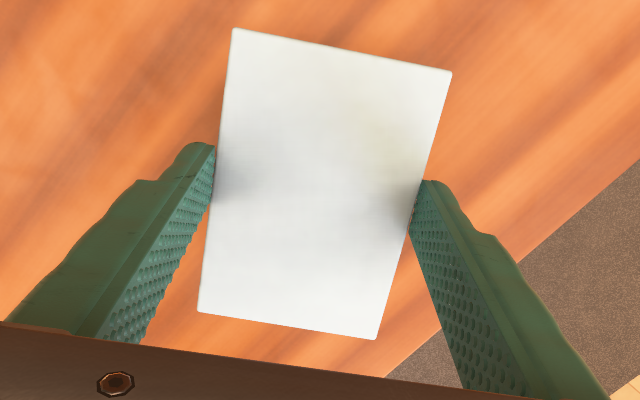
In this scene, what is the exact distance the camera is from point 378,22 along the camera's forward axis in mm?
237

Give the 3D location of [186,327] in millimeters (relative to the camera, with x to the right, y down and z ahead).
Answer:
(-77, 73, 301)

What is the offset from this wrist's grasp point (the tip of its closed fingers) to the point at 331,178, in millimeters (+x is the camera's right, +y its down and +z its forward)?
(6, -4, -5)

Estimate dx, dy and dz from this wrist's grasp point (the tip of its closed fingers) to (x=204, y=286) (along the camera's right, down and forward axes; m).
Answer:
(-0.047, 0.040, 0.013)

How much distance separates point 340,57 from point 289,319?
0.11 metres

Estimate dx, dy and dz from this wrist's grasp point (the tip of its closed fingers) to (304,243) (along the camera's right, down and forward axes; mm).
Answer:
(-4, 22, 6)

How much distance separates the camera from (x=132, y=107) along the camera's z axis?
25.3 cm

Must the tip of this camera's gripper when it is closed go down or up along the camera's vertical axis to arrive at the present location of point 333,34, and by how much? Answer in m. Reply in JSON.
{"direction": "up", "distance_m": 0.072}

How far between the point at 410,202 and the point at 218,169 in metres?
0.08

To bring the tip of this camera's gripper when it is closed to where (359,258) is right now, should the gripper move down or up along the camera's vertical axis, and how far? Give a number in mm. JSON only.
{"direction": "down", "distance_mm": 28}

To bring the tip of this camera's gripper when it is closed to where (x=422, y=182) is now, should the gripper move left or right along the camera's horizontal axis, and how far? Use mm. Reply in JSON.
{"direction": "right", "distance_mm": 42}

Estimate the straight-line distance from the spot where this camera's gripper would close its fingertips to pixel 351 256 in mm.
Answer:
32

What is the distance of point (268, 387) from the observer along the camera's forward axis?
73 millimetres

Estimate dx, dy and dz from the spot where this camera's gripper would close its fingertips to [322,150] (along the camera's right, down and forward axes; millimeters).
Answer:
(3, -15, -10)

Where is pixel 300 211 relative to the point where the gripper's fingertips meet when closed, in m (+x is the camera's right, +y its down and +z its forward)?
(-0.006, 0.008, 0.000)

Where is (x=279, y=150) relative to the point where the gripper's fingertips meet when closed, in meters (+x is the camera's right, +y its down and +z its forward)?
(-0.013, -0.015, -0.010)

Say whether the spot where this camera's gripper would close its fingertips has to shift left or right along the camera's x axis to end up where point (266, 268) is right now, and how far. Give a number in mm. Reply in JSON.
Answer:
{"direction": "left", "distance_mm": 20}

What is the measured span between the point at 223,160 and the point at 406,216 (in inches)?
2.95

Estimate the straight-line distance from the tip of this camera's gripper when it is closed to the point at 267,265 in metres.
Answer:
0.04

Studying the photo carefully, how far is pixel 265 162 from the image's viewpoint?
200 mm
